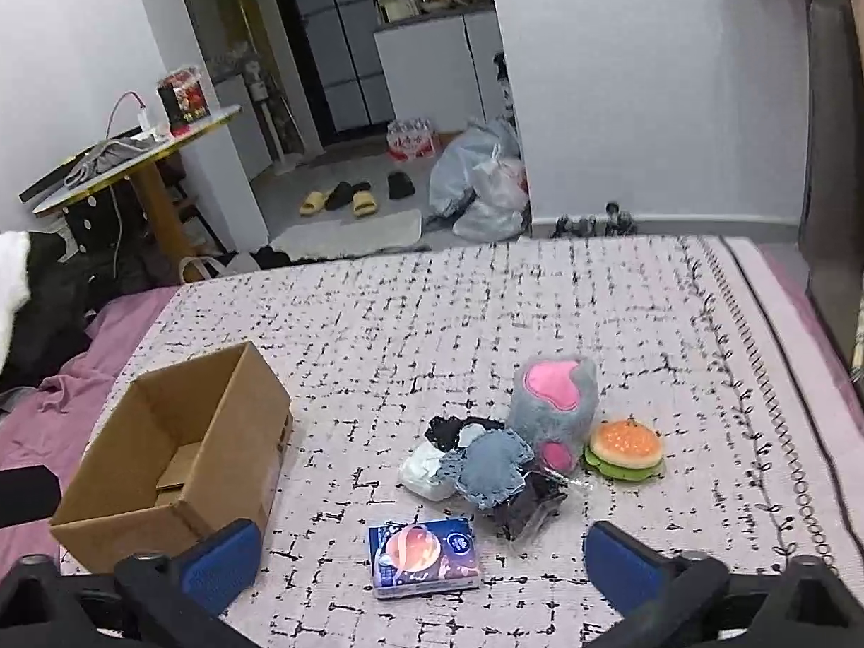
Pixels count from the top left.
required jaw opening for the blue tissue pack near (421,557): 0.069 meters
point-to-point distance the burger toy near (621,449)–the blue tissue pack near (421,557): 0.163 meters
